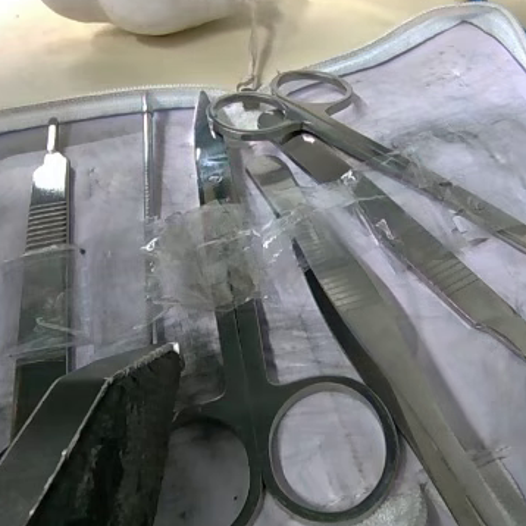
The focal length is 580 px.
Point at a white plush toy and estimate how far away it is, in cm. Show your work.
Pixel: (143, 6)
Edges: (49, 6), (240, 6)
Apparent size = 240 − 49 = 191 px
True size ≈ 7.5 cm
Depth = focal length × true size ÷ apparent size = 580 × 7.5 ÷ 191 = 22.8 cm
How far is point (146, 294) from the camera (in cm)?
11.7
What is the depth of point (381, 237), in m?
0.126
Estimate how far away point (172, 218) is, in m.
0.132
